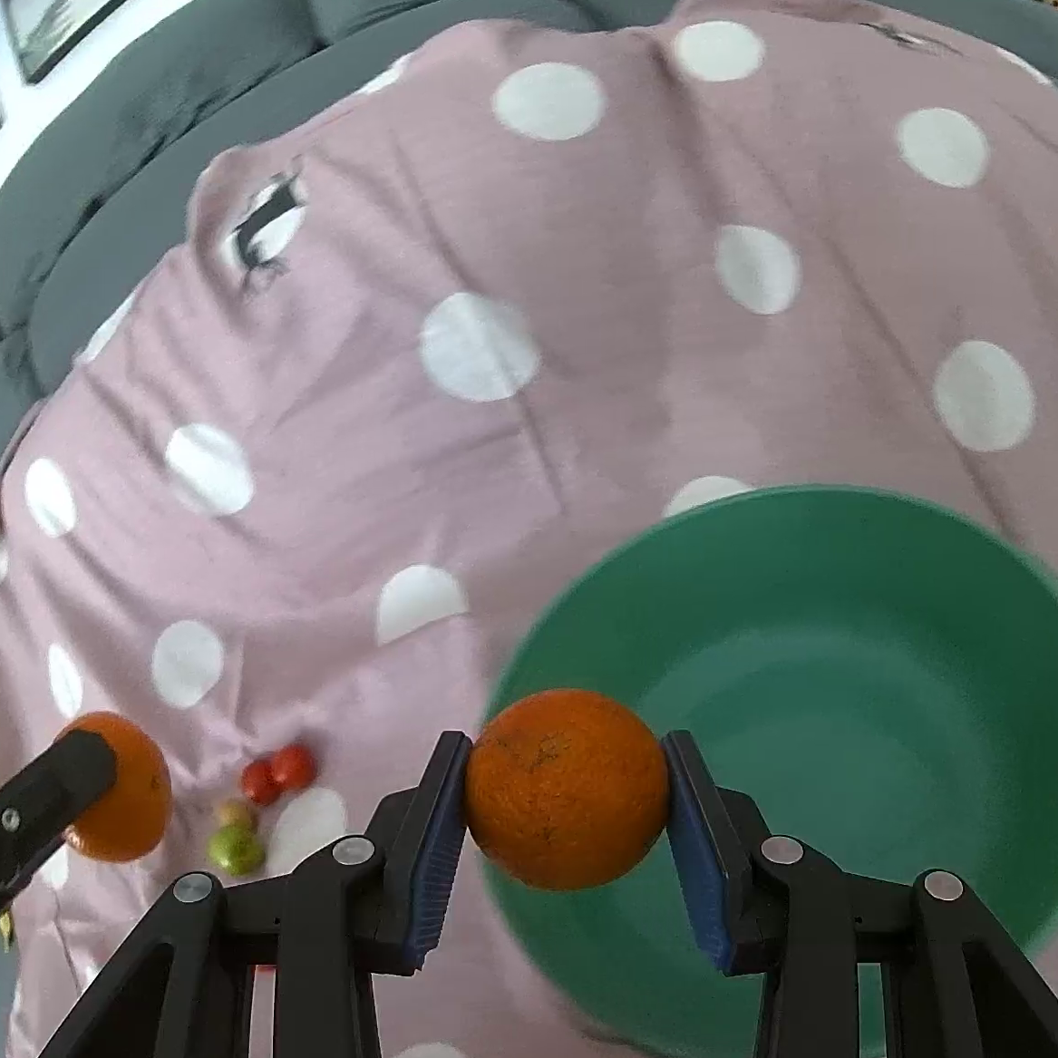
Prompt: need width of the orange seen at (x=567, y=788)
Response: About 0.038m.

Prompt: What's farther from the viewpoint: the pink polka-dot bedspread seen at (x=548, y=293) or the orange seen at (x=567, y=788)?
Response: The pink polka-dot bedspread.

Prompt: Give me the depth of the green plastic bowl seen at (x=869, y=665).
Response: About 0.216m.

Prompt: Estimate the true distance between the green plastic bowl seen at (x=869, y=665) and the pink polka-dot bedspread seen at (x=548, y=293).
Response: About 0.265m.

